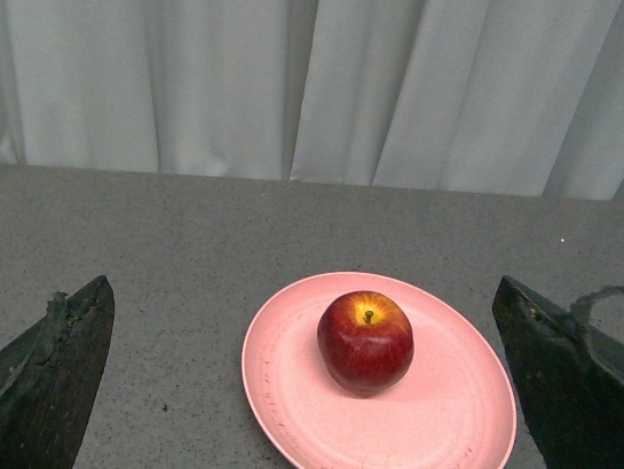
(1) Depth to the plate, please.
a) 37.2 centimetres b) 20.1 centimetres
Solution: a
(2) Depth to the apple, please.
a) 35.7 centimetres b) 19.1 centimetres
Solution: a
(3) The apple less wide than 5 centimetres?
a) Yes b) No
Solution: b
